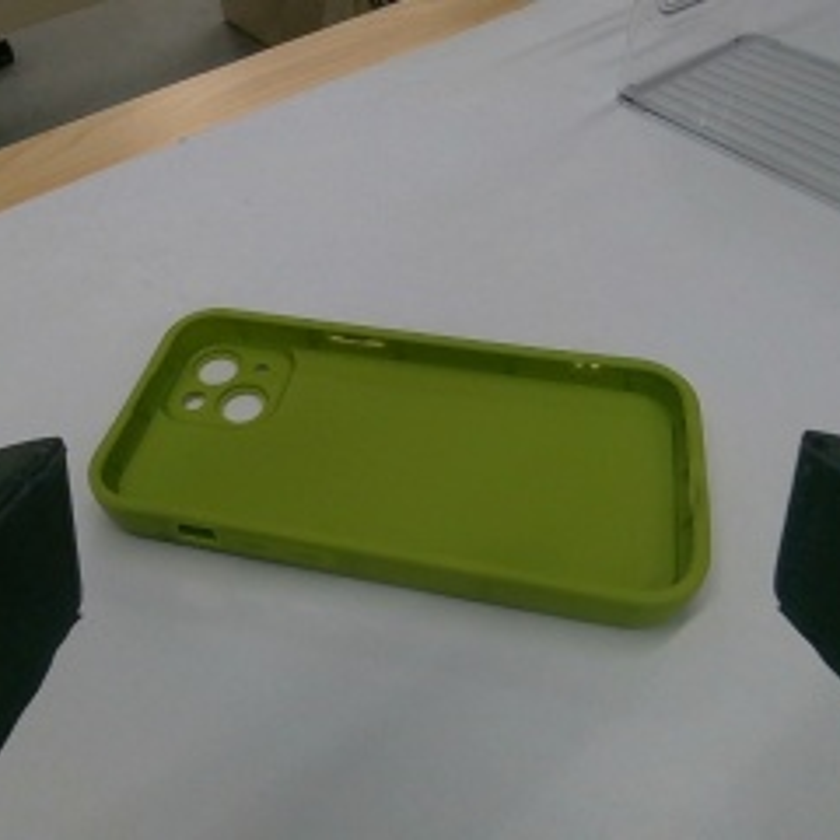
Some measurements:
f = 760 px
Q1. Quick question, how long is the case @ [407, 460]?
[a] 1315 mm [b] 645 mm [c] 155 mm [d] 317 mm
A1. [c]

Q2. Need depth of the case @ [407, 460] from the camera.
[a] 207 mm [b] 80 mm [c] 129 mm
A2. [a]

